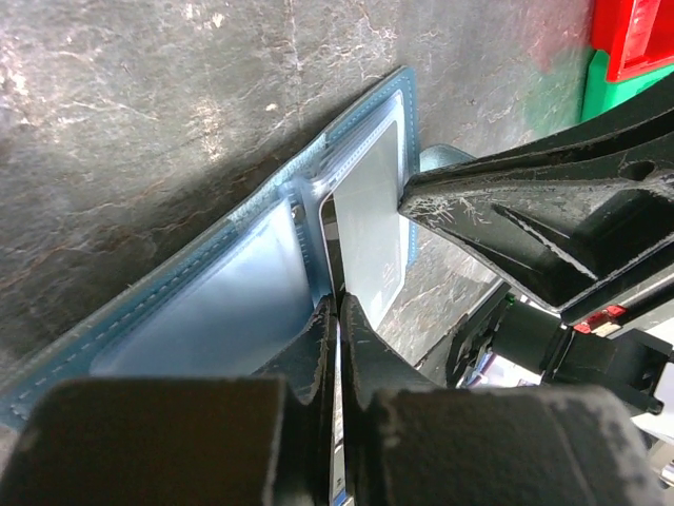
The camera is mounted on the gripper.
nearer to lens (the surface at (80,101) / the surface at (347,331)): the surface at (80,101)
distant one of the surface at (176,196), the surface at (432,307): the surface at (432,307)
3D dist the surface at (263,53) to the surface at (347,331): 8 cm
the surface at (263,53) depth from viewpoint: 11 cm
